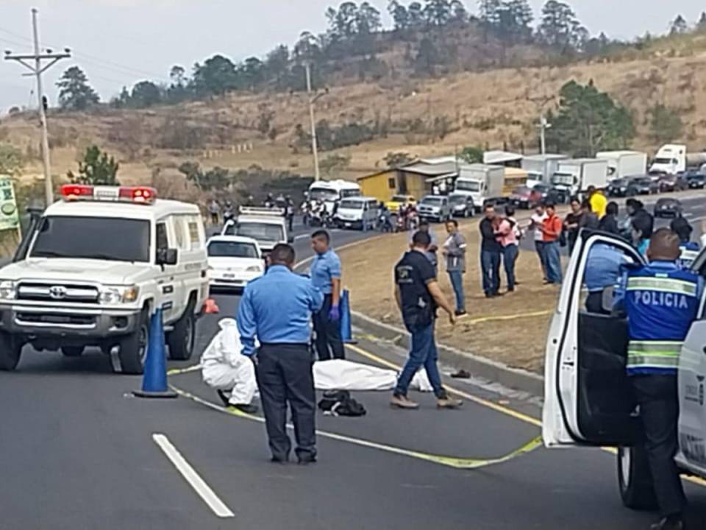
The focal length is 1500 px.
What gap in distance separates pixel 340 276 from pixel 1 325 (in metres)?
4.19

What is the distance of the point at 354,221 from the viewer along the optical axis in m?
73.2

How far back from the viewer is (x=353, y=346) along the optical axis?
23844 mm

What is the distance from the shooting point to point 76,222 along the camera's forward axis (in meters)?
19.5

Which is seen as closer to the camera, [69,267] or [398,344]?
[69,267]

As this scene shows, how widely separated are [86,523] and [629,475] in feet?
11.5

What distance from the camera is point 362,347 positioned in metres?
23.8

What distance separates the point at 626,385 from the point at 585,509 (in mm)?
1308

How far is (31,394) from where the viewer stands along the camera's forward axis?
16.1 metres

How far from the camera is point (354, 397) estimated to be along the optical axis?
16.5 metres

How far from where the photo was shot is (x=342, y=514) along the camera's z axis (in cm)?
957

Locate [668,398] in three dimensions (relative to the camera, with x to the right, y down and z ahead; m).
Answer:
(1.82, 0.77, 8.61)

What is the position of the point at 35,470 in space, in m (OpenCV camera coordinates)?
(-2.37, 1.53, 11.15)

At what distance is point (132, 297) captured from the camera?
18203 mm

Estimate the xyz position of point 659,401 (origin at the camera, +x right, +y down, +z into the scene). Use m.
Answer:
(1.76, 0.79, 8.61)

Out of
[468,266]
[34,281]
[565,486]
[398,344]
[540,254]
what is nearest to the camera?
[565,486]

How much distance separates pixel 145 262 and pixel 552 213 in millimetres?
11466

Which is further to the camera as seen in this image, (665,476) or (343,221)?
(343,221)

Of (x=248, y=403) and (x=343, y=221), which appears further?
(x=343, y=221)

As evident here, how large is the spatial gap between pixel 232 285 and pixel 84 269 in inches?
701

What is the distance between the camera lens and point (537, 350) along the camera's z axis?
19.9m

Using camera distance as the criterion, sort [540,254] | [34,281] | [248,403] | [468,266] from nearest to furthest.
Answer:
1. [248,403]
2. [34,281]
3. [540,254]
4. [468,266]

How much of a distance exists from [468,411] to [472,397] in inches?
52.0
